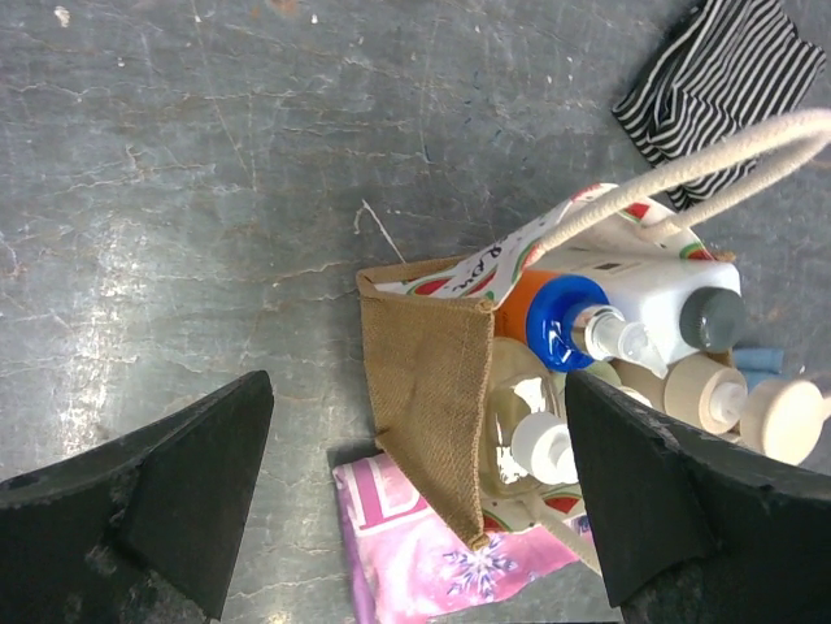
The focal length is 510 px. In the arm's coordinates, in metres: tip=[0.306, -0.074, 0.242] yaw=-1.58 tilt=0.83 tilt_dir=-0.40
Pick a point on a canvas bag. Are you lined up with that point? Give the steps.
Canvas bag: at (425, 343)
Spot straight below the gripper: (293, 302)
Offset right in the picture ~ 0.060 m
Offset up in the picture ~ -0.018 m
Picture right, in the arm's axes = (cos(yaw), sin(yaw)) = (cos(-1.58), sin(-1.58)) = (-0.009, -1.000)
Picture up, in the arm's axes = (-sin(yaw), cos(yaw)) = (1.000, -0.009)
Move = offset right * picture right + offset up * picture up = 0.060 * (-0.009, -1.000) + (-0.018) * (1.000, -0.009) = (-0.019, -0.060) m
Target = tip + move = (0.306, -0.074) + (-0.019, -0.060) = (0.287, -0.134) m
Length of the move = sqrt((-0.019)**2 + (-0.060)**2) = 0.063 m
Lined up (within 0.02 m)? 0.063 >= 0.02, so no
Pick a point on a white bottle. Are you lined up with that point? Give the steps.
White bottle: at (688, 302)
Spot straight below the gripper: (293, 302)
Offset right in the picture ~ 0.183 m
Offset up in the picture ~ 0.008 m
Picture right, in the arm's axes = (cos(yaw), sin(yaw)) = (cos(-1.58), sin(-1.58)) = (-0.009, -1.000)
Picture up, in the arm's axes = (-sin(yaw), cos(yaw)) = (1.000, -0.009)
Move = offset right * picture right + offset up * picture up = 0.183 * (-0.009, -1.000) + 0.008 * (1.000, -0.009) = (0.006, -0.183) m
Target = tip + move = (0.306, -0.074) + (0.006, -0.183) = (0.312, -0.257) m
Length of the move = sqrt(0.006**2 + (-0.183)**2) = 0.183 m
Lined up (within 0.02 m)? 0.183 >= 0.02, so no
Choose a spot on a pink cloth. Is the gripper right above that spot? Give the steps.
Pink cloth: at (413, 571)
Spot straight below the gripper: (293, 302)
Offset right in the picture ~ 0.071 m
Offset up in the picture ~ -0.198 m
Picture right, in the arm's axes = (cos(yaw), sin(yaw)) = (cos(-1.58), sin(-1.58)) = (-0.009, -1.000)
Picture up, in the arm's axes = (-sin(yaw), cos(yaw)) = (1.000, -0.009)
Move = offset right * picture right + offset up * picture up = 0.071 * (-0.009, -1.000) + (-0.198) * (1.000, -0.009) = (-0.199, -0.069) m
Target = tip + move = (0.306, -0.074) + (-0.199, -0.069) = (0.107, -0.143) m
Length of the move = sqrt((-0.199)**2 + (-0.069)**2) = 0.211 m
Lined up (within 0.02 m)? 0.211 >= 0.02, so no
